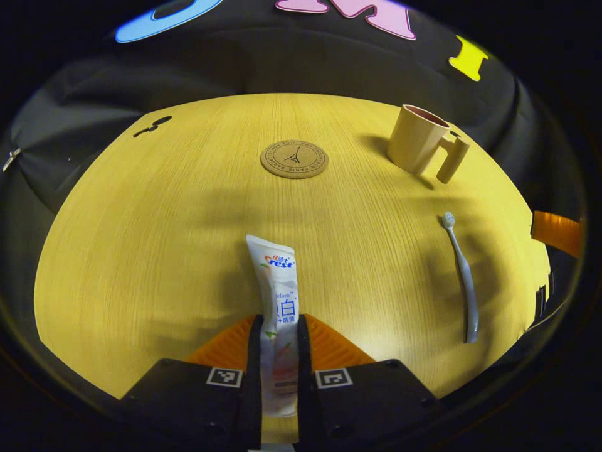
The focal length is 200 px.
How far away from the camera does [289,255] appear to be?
0.473ft

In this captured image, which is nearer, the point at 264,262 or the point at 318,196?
the point at 264,262

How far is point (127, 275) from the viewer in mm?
145

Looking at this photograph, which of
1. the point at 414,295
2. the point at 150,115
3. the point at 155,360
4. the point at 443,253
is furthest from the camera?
the point at 150,115

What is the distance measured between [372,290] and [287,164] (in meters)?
0.194

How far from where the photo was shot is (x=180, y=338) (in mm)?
122

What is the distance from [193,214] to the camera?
19.6cm

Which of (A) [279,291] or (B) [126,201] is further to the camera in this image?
(B) [126,201]

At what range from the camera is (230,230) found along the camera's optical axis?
0.619 feet

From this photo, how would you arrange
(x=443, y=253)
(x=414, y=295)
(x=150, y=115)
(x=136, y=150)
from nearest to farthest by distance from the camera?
(x=414, y=295)
(x=443, y=253)
(x=136, y=150)
(x=150, y=115)

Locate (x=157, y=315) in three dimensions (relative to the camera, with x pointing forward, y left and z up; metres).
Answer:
(0.129, 0.128, -0.092)

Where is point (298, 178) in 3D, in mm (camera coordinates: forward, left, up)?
(237, 2, 65)

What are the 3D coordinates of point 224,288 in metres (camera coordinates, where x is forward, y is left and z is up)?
(0.155, 0.064, -0.061)

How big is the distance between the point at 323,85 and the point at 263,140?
1.160ft

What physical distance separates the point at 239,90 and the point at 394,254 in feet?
1.897

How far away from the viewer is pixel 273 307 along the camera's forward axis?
0.386ft

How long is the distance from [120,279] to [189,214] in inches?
4.65

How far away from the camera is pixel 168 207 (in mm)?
198

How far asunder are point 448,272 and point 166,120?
2.054ft

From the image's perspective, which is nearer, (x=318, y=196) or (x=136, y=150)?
(x=318, y=196)

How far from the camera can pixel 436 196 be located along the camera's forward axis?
0.811 ft

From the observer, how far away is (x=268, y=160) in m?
0.252

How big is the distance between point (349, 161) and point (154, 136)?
0.386m
